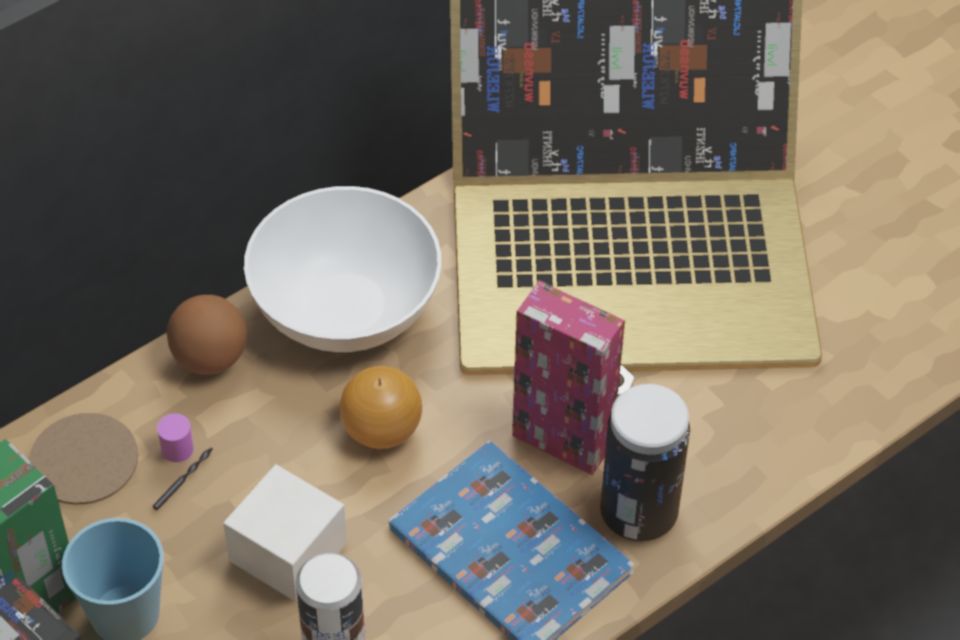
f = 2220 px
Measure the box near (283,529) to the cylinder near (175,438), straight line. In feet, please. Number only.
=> 0.5
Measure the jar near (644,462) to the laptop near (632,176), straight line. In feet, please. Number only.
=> 1.4
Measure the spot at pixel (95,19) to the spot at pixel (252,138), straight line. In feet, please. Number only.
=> 1.0
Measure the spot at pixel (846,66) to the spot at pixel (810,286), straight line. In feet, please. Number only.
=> 1.0
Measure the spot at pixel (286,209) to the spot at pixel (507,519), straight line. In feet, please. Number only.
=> 1.3
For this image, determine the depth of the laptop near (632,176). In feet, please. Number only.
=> 7.2
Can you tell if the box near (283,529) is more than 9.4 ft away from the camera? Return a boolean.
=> false
